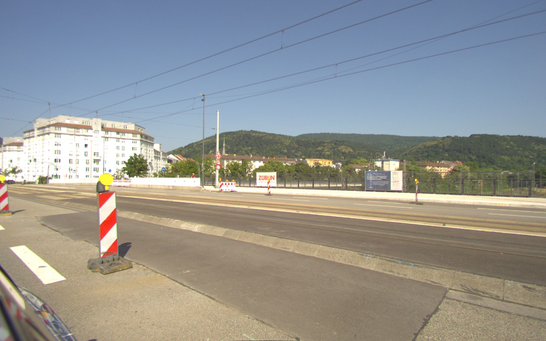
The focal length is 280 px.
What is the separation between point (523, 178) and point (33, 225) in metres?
27.8

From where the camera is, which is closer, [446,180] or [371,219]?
[371,219]

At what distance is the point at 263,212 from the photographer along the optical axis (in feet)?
32.0

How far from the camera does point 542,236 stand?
19.2ft

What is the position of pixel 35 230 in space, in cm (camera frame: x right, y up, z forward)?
(-647, -164, 787)

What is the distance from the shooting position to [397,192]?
2552 centimetres

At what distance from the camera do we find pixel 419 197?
67.6ft

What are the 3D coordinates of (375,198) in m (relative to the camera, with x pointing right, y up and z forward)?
(8.20, -2.14, 21.83)

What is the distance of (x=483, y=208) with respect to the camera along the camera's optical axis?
49.8ft

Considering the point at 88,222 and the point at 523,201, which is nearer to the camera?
the point at 88,222

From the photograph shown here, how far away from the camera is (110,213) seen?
34.8 ft

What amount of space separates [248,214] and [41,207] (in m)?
11.3

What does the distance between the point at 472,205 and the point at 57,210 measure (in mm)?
22103

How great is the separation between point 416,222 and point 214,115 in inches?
1214

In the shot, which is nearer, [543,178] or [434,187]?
[543,178]

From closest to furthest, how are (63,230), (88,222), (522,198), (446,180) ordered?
(63,230) → (88,222) → (522,198) → (446,180)

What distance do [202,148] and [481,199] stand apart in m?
30.1

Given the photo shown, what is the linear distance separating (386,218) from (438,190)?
18.6 metres

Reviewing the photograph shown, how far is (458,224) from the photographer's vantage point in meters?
7.55

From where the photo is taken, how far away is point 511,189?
20617mm

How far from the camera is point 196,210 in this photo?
411 inches

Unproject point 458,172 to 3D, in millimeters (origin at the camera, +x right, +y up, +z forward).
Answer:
(15246, -231, 22812)

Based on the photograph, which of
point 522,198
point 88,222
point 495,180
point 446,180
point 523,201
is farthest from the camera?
point 446,180
